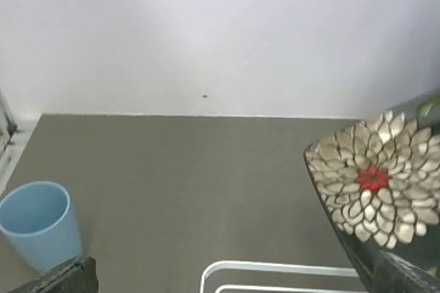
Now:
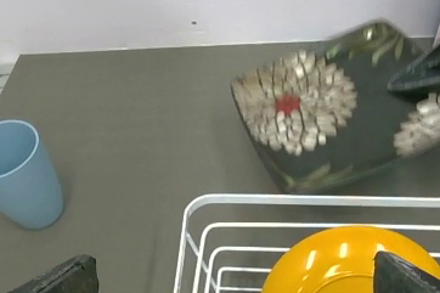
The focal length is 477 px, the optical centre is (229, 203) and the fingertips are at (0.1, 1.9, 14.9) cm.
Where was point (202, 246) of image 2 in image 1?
out of view
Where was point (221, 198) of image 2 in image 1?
[235, 264]
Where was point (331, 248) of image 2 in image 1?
out of view
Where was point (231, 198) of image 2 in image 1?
[244, 265]
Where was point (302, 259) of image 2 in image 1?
out of view
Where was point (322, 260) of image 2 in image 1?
out of view
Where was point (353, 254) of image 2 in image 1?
out of view
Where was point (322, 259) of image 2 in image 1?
out of view
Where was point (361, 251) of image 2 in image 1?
out of view
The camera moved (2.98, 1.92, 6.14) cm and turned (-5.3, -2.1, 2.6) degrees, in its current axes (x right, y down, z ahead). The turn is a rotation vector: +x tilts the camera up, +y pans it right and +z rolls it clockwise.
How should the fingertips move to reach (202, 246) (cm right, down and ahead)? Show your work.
Match in image 1: out of view, so can't triangulate
Depth ≈ 41.0 cm
Right of the camera = (x - centre x) · depth / focal length = (202 - 229) · 41.0 / 477 = -2.3 cm
Down from the camera = (y - centre y) · depth / focal length = (246 - 203) · 41.0 / 477 = 3.7 cm
Offset = (right, down, depth) - fingertips = (-2.3, 3.7, 41.0) - (0.1, 1.9, 14.9) = (-2.4, 1.8, 26.1) cm
Between the fingers? no
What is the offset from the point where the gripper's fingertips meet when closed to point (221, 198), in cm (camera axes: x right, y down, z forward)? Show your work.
Match in image 1: (235, 264)
Lens distortion: small
Corrected for the turn = (235, 264) rotated by (5.3, 2.1, -2.6) degrees = (254, 219)
Disparity in x = 254 - 221 = 33 px
Pixels from centre = 254 - 229 = 25 px
Depth = (focal length · move right - pixels from centre · move ahead) / disparity = (477 · 2.98 - 25 · 6.14) / 33 = (1421.46 - 153.5) / 33 = 1267.96 / 33 = 38.4 cm
Right of the camera = (x - centre x) · depth / focal length = (221 - 229) · 38.4 / 477 = -0.6 cm
Down from the camera = (y - centre y) · depth / focal length = (198 - 203) · 38.4 / 477 = -0.4 cm
Offset = (right, down, depth) - fingertips = (-0.6, -0.4, 38.4) - (0.1, 1.9, 14.9) = (-0.7, -2.3, 23.5) cm
Between the fingers? no
